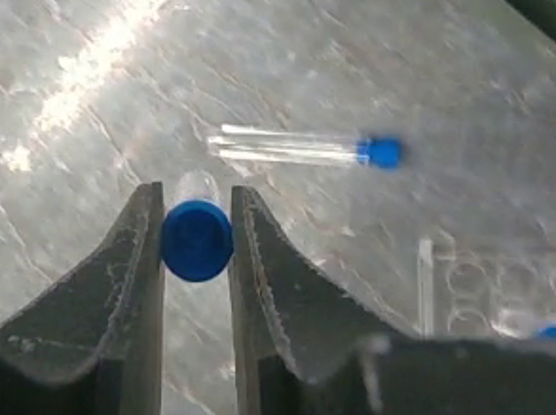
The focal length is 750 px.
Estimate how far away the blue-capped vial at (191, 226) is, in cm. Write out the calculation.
Real size ≈ 1.1 cm
Endpoints: (164, 226), (230, 226)
Size in the image = 230 − 164 = 66 px
Distance = focal length × real size ÷ size in the image = 750 × 1.1 ÷ 66 = 12.5 cm
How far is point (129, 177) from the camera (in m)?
0.36
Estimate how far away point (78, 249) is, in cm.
37.0
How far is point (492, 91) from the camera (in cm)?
31.3
